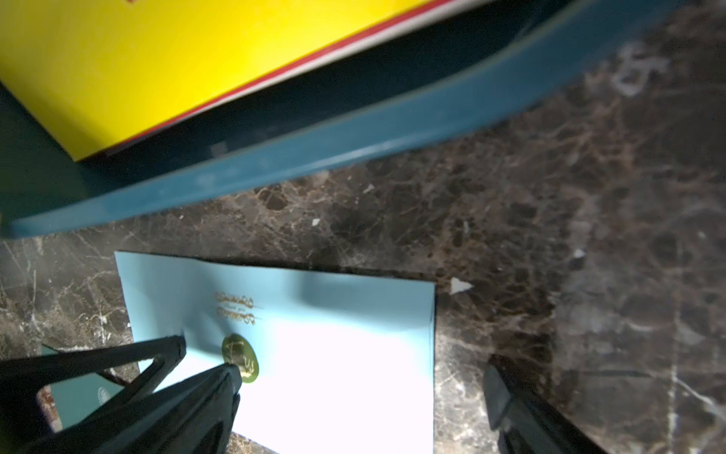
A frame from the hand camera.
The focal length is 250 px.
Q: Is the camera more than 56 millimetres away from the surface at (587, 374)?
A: yes
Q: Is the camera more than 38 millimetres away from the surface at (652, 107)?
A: yes
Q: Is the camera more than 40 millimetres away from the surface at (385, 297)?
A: yes
